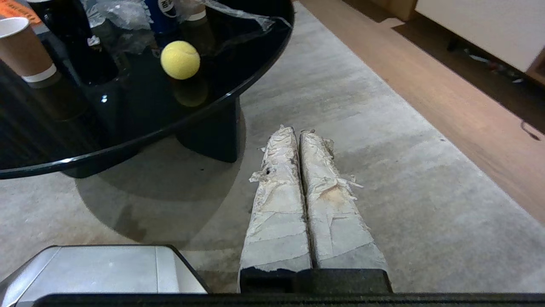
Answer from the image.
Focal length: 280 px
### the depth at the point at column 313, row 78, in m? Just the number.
1.196

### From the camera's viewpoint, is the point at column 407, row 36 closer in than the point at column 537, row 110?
no

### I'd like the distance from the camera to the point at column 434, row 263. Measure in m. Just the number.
0.683

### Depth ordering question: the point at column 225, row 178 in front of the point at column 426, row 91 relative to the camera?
yes

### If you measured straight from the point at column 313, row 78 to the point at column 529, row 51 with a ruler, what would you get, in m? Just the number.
0.766

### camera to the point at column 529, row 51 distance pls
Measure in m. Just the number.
0.949

